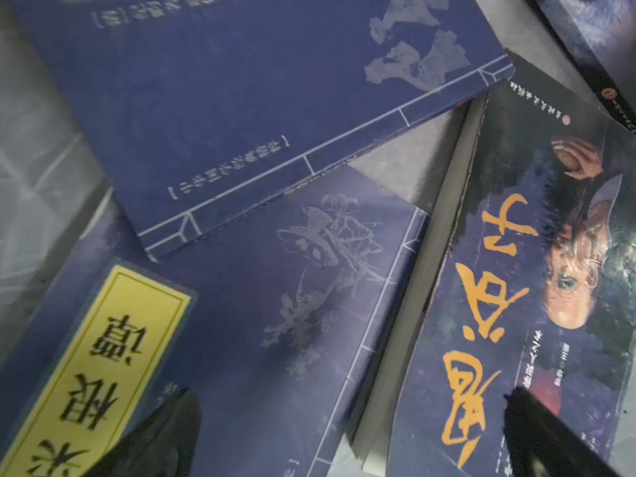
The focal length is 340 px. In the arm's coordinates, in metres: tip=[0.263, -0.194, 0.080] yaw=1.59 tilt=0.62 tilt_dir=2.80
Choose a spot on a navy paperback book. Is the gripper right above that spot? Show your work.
Navy paperback book: at (251, 321)
Spot straight below the gripper: (318, 350)
Offset right in the picture ~ -0.029 m
Offset up in the picture ~ 0.015 m
Picture right, in the arm's axes = (cos(yaw), sin(yaw)) = (cos(1.59), sin(1.59)) = (-0.019, 1.000)
Picture up, in the arm's axes = (-sin(yaw), cos(yaw)) = (-1.000, -0.019)
Move = offset right * picture right + offset up * picture up = -0.029 * (-0.019, 1.000) + 0.015 * (-1.000, -0.019) = (-0.014, -0.029) m
Goal = tip + move = (0.263, -0.194) + (-0.014, -0.029) = (0.249, -0.223) m
Length of the move = sqrt((-0.014)**2 + (-0.029)**2) = 0.032 m
Lined up (within 0.02 m)? 0.032 >= 0.02, so no
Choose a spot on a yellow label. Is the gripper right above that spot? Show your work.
Yellow label: at (80, 415)
Spot straight below the gripper: (318, 350)
Offset right in the picture ~ -0.088 m
Offset up in the picture ~ -0.013 m
Picture right, in the arm's axes = (cos(yaw), sin(yaw)) = (cos(1.59), sin(1.59)) = (-0.019, 1.000)
Picture up, in the arm's axes = (-sin(yaw), cos(yaw)) = (-1.000, -0.019)
Move = offset right * picture right + offset up * picture up = -0.088 * (-0.019, 1.000) + (-0.013) * (-1.000, -0.019) = (0.015, -0.088) m
Goal = tip + move = (0.263, -0.194) + (0.015, -0.088) = (0.278, -0.282) m
Length of the move = sqrt(0.015**2 + (-0.088)**2) = 0.089 m
Lined up (within 0.02 m)? 0.089 >= 0.02, so no
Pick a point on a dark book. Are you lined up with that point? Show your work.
Dark book: at (248, 42)
Spot straight below the gripper: (318, 350)
Offset right in the picture ~ -0.033 m
Offset up in the picture ~ 0.125 m
Picture right, in the arm's axes = (cos(yaw), sin(yaw)) = (cos(1.59), sin(1.59)) = (-0.019, 1.000)
Picture up, in the arm's axes = (-sin(yaw), cos(yaw)) = (-1.000, -0.019)
Move = offset right * picture right + offset up * picture up = -0.033 * (-0.019, 1.000) + 0.125 * (-1.000, -0.019) = (-0.124, -0.035) m
Goal = tip + move = (0.263, -0.194) + (-0.124, -0.035) = (0.139, -0.229) m
Length of the move = sqrt((-0.124)**2 + (-0.035)**2) = 0.129 m
Lined up (within 0.02 m)? 0.129 >= 0.02, so no
